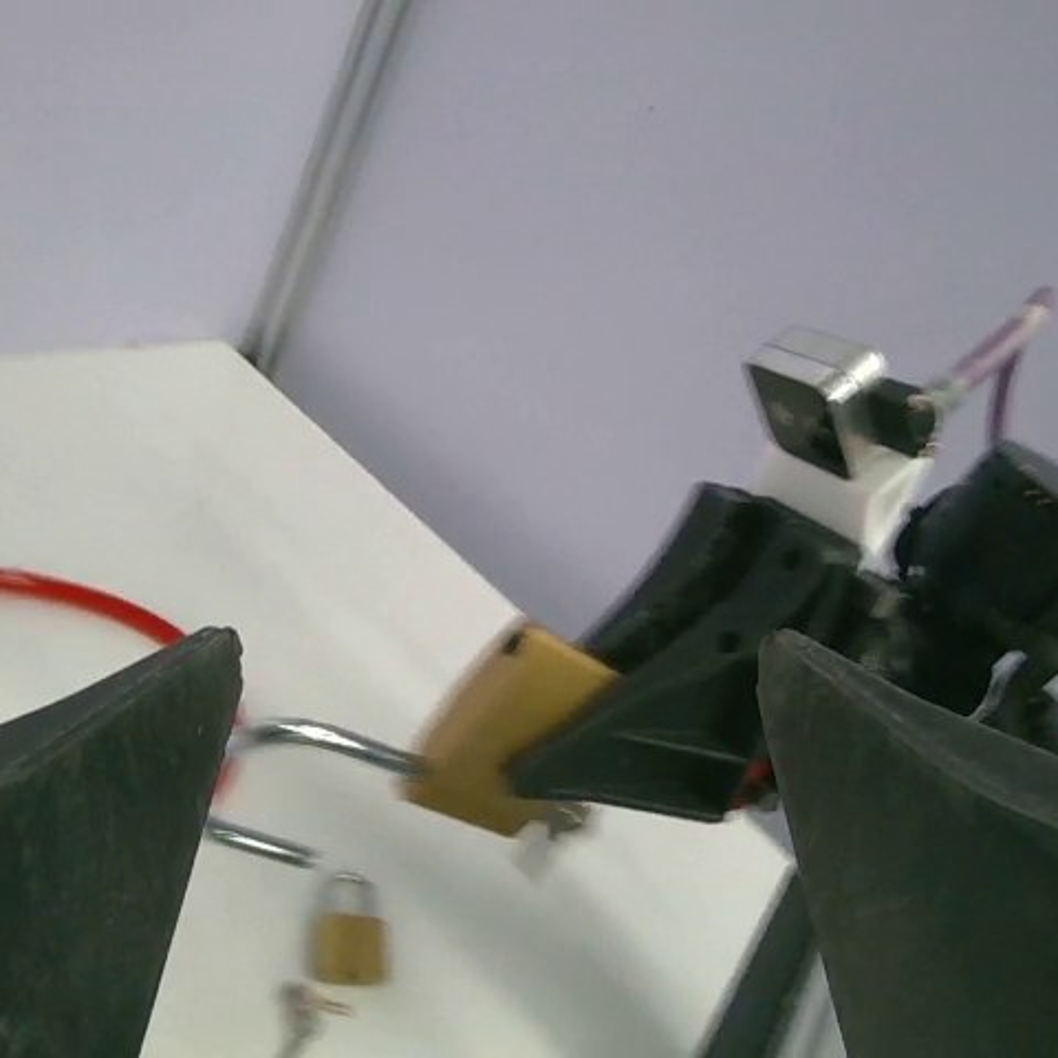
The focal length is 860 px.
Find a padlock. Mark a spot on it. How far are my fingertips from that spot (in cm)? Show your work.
Where the fingertips would meet: pixel (494, 648), depth ≈ 14.9 cm
Padlock: pixel (347, 931), depth ≈ 43.5 cm
Forward = object depth - fingertip depth = 43.5 - 14.9 = 28.6 cm
Right of the fingertips ≈ -8.2 cm
Down from the fingertips ≈ 18.0 cm
Distance = √(forward² + right² + down²) = √(28.6² + (-8.2)² + 18.0²) = 34.8 cm
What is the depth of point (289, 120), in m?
0.726
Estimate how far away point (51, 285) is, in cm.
66.1
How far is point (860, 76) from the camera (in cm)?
56.5
